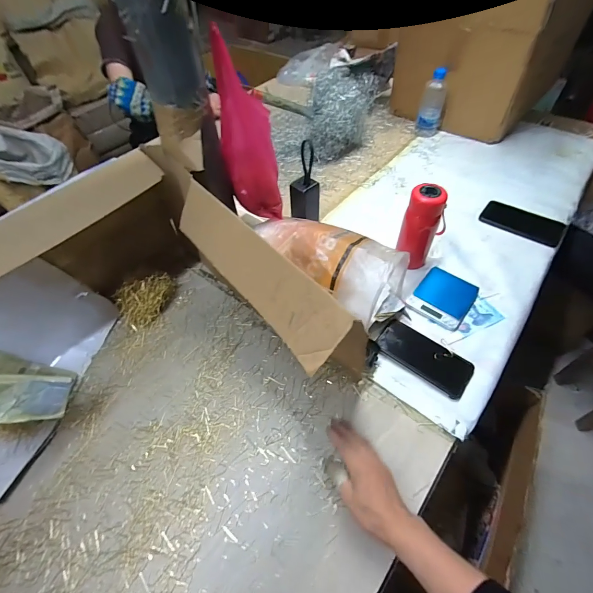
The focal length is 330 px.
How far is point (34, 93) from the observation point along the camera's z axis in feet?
5.776

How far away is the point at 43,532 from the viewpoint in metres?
0.469

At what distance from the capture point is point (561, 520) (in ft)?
3.557

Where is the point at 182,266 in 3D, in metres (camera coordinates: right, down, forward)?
(-0.271, -0.072, 0.782)

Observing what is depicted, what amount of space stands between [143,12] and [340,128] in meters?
0.646

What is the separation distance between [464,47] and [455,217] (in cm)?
53.5

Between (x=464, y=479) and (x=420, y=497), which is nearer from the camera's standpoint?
(x=420, y=497)

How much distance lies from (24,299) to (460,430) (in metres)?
0.772

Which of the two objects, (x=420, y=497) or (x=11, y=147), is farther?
(x=11, y=147)

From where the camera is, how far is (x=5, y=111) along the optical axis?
1.642 meters

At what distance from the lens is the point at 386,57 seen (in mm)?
1115

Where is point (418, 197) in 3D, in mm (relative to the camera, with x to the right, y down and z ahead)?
(233, -189, 626)

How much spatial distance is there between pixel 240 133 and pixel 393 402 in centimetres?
53.2

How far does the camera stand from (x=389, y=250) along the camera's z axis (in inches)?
23.82

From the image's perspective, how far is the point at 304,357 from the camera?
0.388 m

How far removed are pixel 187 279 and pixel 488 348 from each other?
2.080 ft

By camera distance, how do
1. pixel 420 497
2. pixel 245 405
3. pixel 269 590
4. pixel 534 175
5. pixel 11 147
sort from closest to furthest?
pixel 269 590 < pixel 420 497 < pixel 245 405 < pixel 534 175 < pixel 11 147

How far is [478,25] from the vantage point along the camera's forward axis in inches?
35.21

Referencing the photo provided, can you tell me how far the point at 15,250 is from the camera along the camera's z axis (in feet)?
1.536

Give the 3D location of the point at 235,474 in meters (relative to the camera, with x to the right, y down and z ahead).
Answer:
(-0.093, 0.270, 0.498)

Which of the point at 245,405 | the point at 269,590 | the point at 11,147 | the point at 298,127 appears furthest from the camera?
the point at 11,147

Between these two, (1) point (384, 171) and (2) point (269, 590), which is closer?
(2) point (269, 590)

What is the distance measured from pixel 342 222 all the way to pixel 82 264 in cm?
58.5
